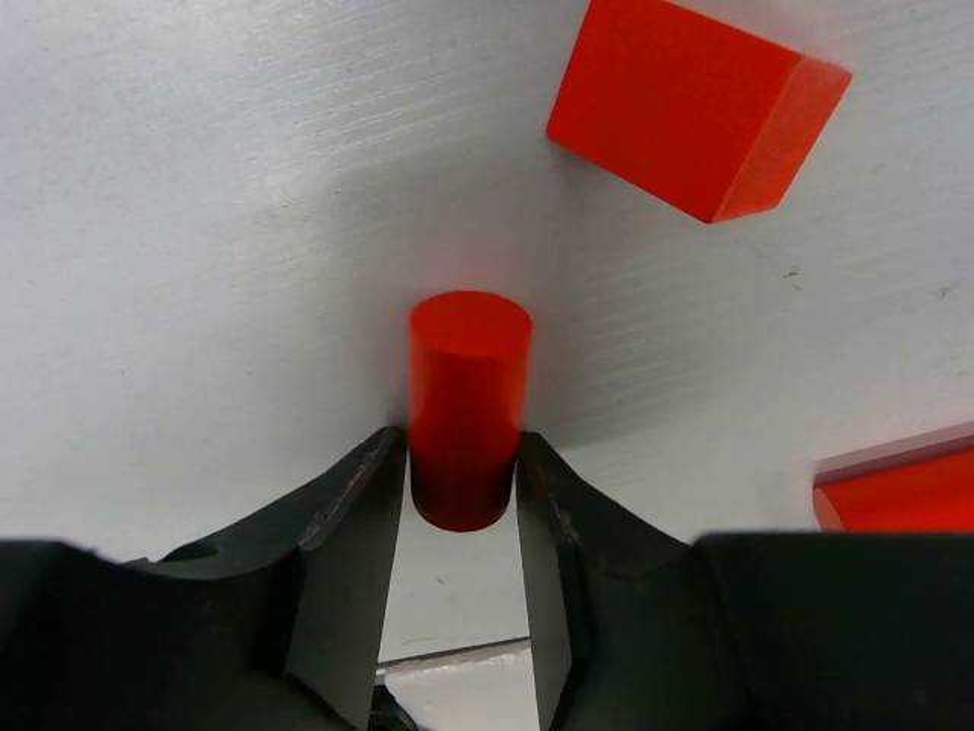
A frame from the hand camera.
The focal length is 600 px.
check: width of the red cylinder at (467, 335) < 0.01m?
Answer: No
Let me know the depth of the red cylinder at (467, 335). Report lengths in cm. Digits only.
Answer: 11.2
